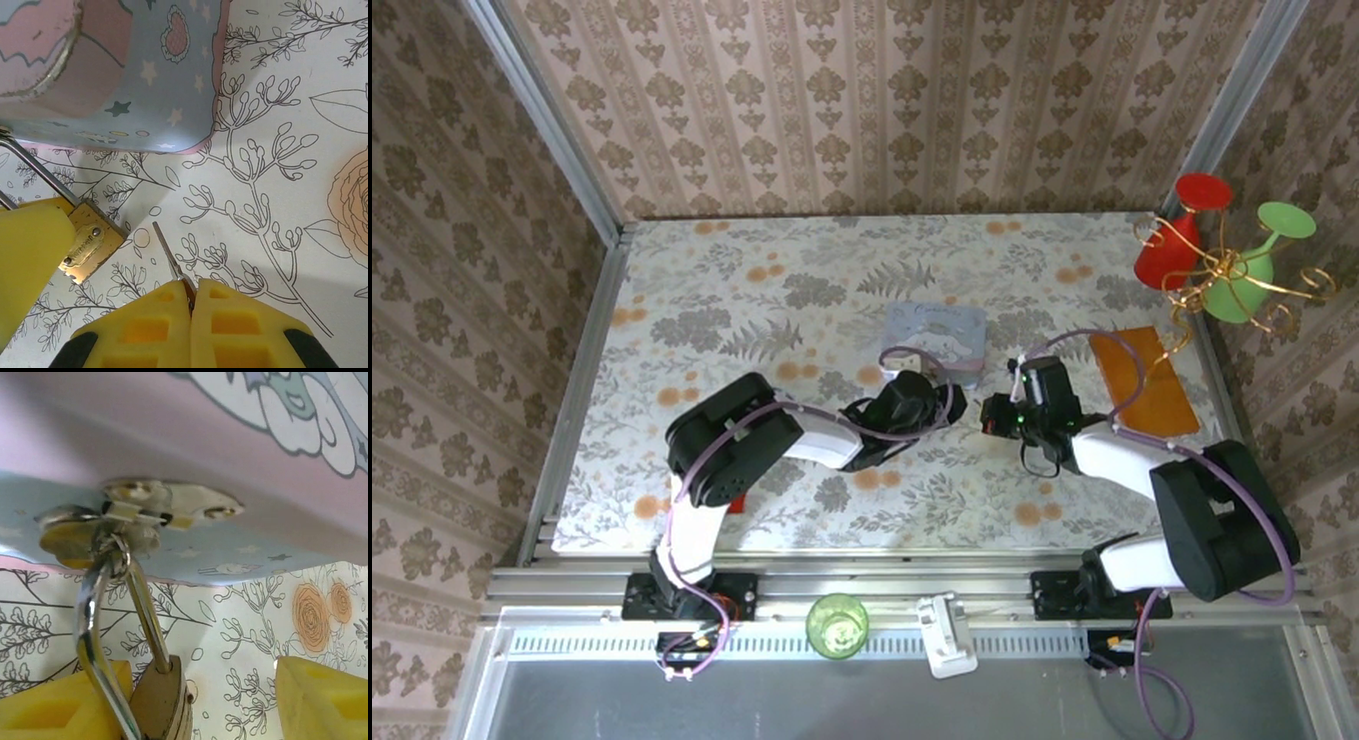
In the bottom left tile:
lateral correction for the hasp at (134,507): left
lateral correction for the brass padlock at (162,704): left
